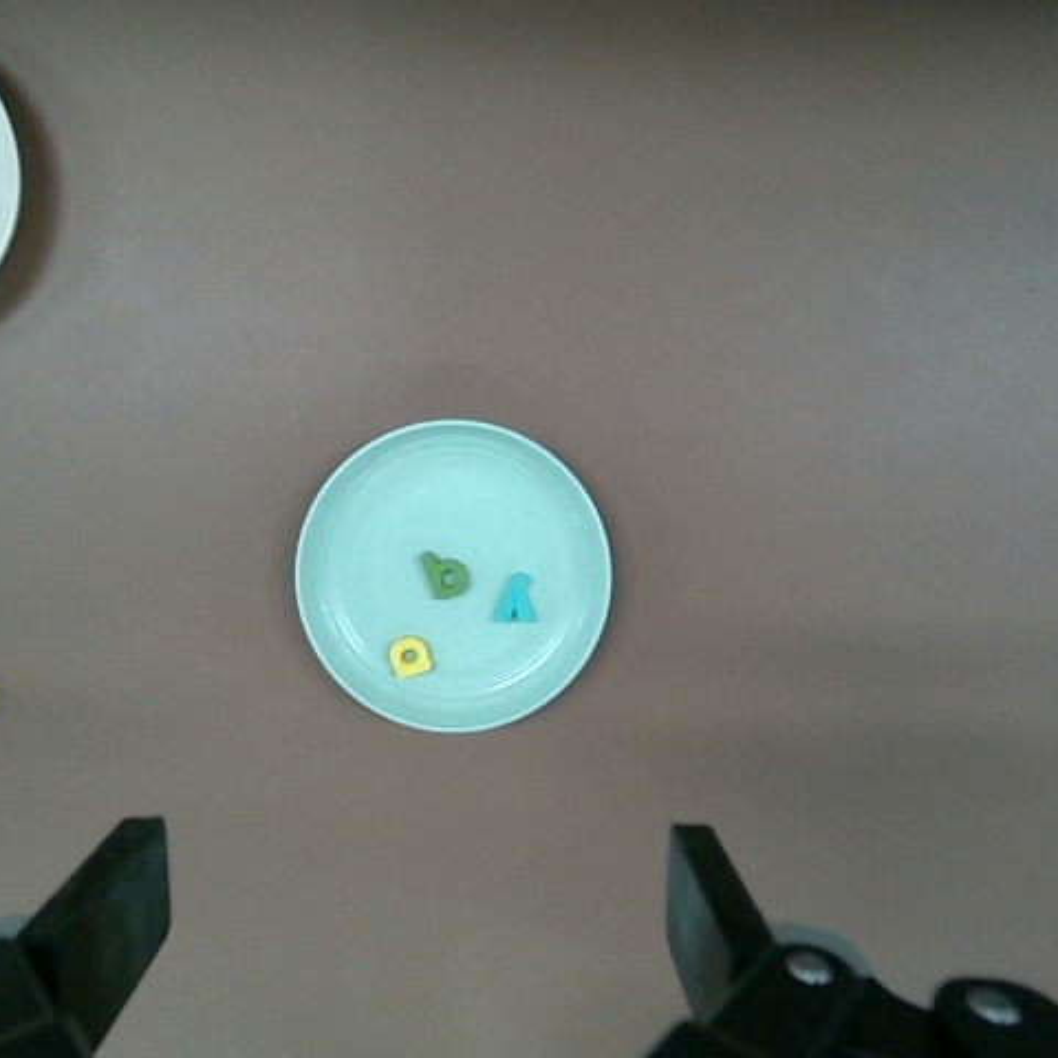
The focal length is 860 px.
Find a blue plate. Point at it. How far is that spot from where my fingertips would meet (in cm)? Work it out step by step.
Where the fingertips would meet: pixel (425, 843), depth ~ 16.4 cm
Blue plate: pixel (472, 497), depth ~ 55.0 cm
Forward = object depth - fingertip depth = 55.0 - 16.4 = 38.6 cm
Right of the fingertips ~ 0.5 cm
Down from the fingertips ~ -8.3 cm
Total distance = sqrt(forward**2 + right**2 + down**2) = sqrt(38.6**2 + 0.5**2 + (-8.3)**2) = 39.5 cm
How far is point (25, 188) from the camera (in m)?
0.545
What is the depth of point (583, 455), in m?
0.550
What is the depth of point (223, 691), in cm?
57.7
